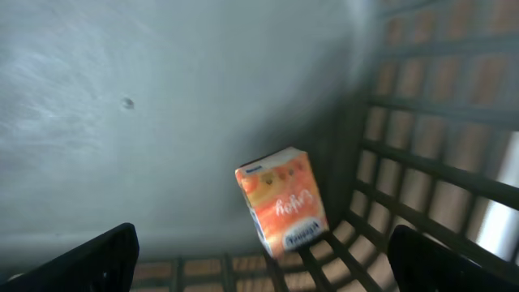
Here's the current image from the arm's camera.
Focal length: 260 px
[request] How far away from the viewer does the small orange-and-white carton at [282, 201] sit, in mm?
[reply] 185 mm
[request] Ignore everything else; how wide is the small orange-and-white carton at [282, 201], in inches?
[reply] 2.0 in
